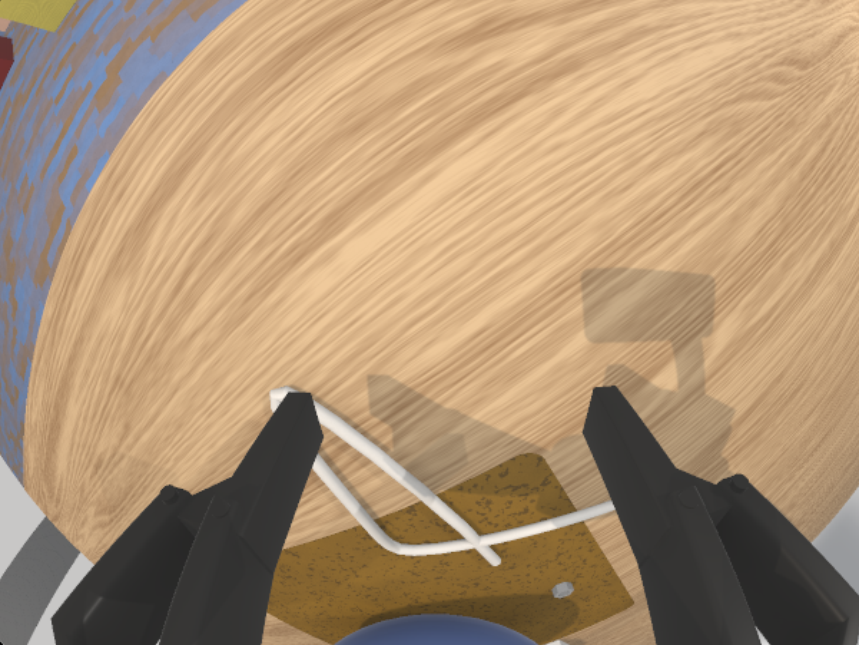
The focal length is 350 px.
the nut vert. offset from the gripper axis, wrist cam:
17.9 cm down
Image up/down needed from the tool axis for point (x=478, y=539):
Down
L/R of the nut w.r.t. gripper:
Right
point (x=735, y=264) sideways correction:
12.8 cm to the right
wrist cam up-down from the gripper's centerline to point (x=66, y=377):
1.0 cm down
